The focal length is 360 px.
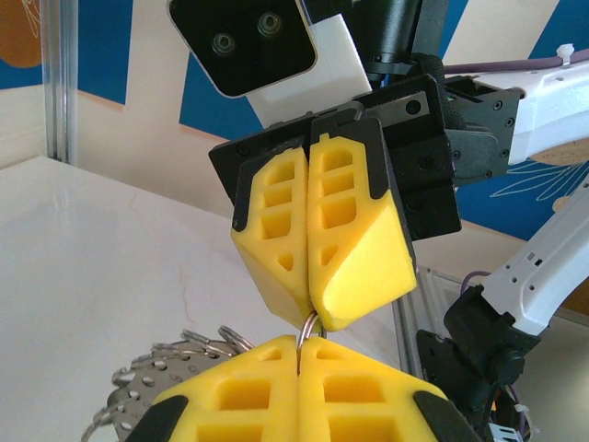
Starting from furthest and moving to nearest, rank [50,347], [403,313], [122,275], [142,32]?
[142,32] > [403,313] > [122,275] > [50,347]

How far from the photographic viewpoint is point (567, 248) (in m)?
0.35

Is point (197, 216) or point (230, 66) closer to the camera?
point (230, 66)

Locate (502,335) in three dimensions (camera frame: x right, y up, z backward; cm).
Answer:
(21.8, -12.1, -37.8)

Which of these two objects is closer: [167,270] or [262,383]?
[262,383]

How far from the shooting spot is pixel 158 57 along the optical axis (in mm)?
651

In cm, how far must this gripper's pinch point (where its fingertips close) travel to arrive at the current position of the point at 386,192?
4.9

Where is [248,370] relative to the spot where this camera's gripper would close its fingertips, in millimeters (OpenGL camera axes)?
(-11, 5, 21)

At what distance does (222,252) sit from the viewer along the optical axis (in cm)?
59.5

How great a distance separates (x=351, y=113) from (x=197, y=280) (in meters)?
0.44

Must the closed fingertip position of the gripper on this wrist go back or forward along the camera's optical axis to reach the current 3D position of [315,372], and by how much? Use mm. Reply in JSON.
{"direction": "back", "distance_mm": 22}

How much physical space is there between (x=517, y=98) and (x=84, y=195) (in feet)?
2.11

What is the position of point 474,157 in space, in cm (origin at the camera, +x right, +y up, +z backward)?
(11.0, 3.8, -22.1)

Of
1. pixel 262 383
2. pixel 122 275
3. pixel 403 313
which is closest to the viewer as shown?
pixel 262 383

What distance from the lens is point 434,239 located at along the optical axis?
0.72 meters

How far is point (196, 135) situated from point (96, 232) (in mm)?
265

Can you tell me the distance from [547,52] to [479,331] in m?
0.46

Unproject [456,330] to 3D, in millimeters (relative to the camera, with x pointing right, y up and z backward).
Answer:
(190, -129, -424)

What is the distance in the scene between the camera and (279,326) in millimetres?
490

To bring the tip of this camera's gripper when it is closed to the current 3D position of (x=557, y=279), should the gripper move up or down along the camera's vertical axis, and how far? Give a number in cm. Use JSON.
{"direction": "down", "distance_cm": 2.4}

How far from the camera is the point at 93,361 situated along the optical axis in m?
0.37

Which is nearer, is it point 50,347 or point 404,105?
point 404,105

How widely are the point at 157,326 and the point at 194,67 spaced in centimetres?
45.9

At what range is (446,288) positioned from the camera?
70.5 centimetres

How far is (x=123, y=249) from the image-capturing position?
533 millimetres

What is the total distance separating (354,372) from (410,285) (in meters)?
0.04

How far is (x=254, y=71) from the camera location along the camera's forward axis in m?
0.14
